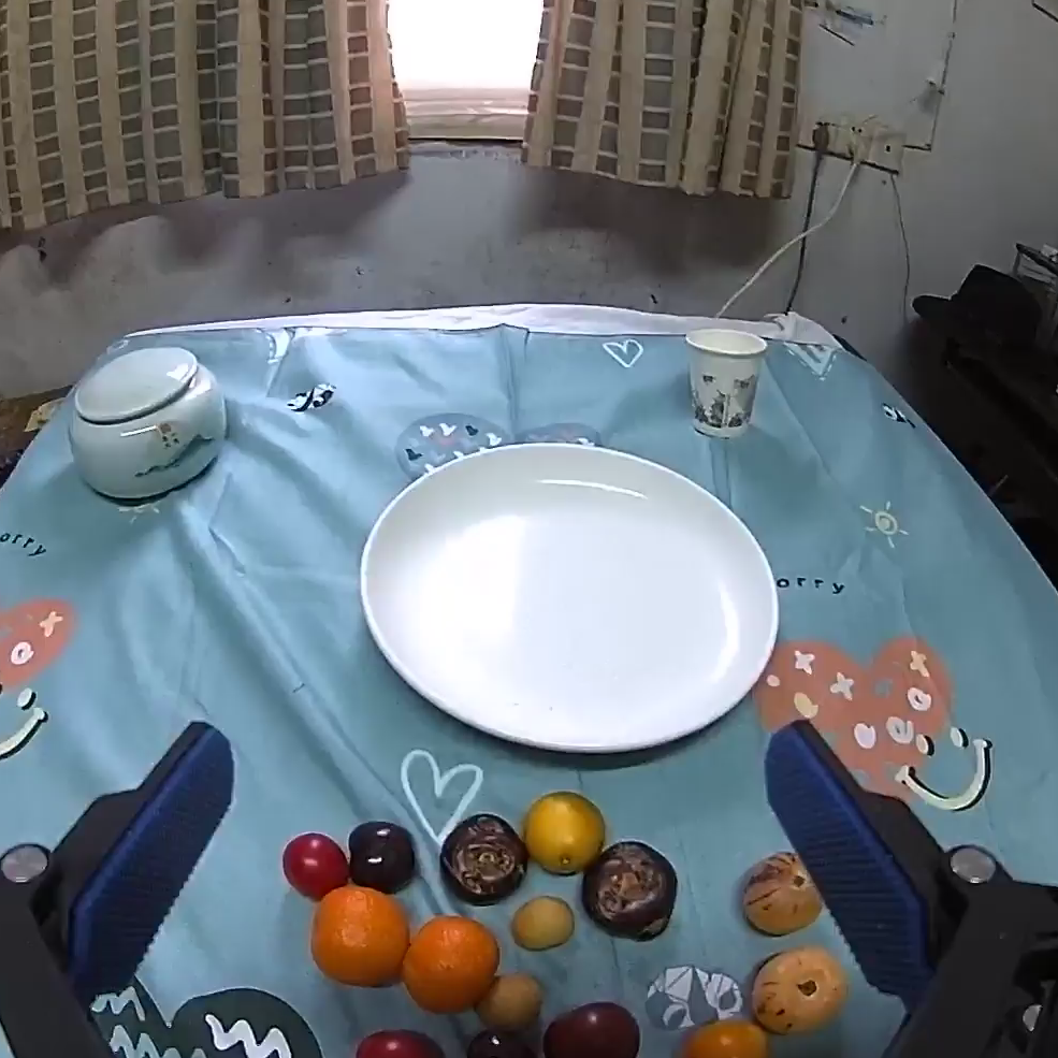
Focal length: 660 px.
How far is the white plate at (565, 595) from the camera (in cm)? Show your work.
Actual size ≈ 24.9 cm
Edge pixels: (361, 598), (776, 598)
Size in the image = 776 − 361 = 415 px
Distance from the camera = focal length × actual size / size in the image = 660 × 24.9 / 415 = 39.6 cm
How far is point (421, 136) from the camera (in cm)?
94.8
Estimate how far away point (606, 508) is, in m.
0.471
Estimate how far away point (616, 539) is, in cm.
45.1
